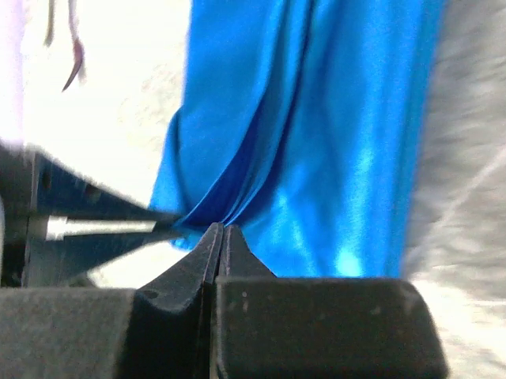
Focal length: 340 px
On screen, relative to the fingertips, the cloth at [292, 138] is higher.
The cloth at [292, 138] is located 7.5 cm from the end effector's fingertips.
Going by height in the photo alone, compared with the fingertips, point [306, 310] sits lower.
